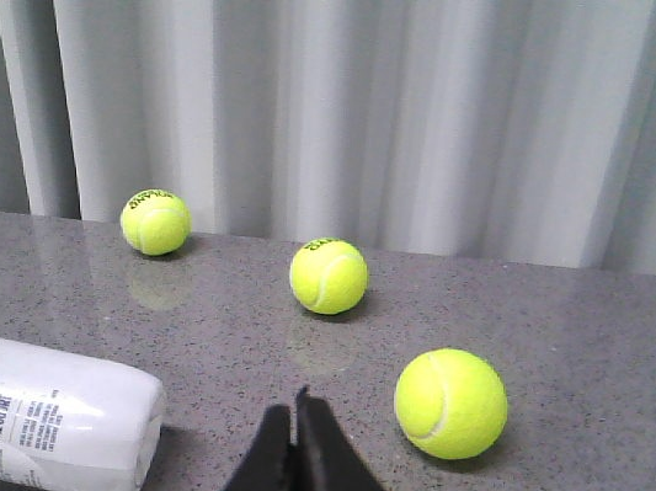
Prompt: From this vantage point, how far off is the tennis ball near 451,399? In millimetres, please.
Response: 350

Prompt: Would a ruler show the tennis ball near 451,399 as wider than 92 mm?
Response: No.

